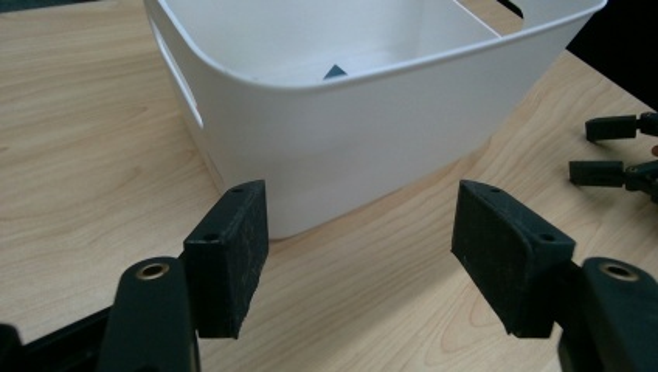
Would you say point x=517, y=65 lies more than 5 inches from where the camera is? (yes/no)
yes
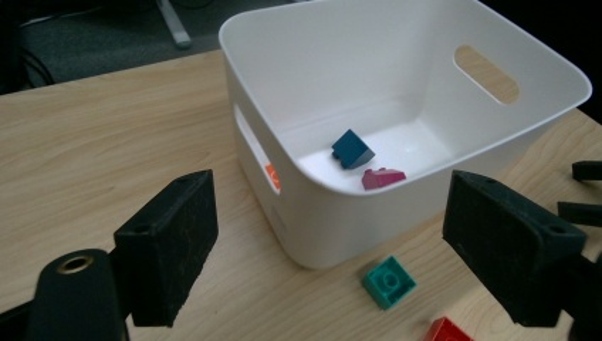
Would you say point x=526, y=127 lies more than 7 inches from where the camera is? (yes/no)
yes
